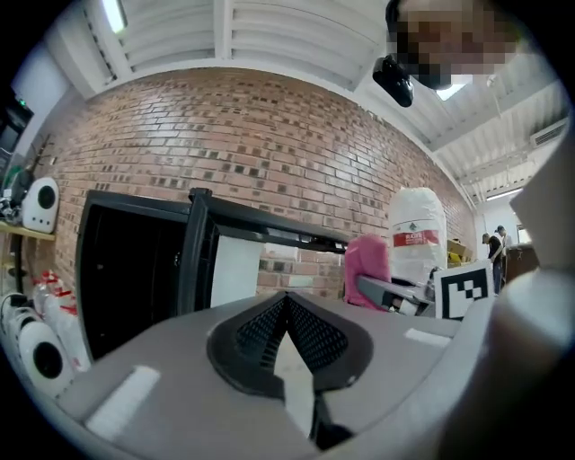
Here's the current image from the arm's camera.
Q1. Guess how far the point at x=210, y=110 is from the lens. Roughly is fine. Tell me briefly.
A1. Roughly 59 centimeters.

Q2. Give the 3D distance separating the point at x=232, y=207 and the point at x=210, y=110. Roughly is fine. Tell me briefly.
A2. My estimate is 88 centimeters.

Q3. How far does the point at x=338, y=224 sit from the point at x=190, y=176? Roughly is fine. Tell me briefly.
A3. Roughly 76 centimeters.

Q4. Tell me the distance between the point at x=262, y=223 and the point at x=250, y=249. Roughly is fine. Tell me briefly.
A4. Looks like 5 centimeters.

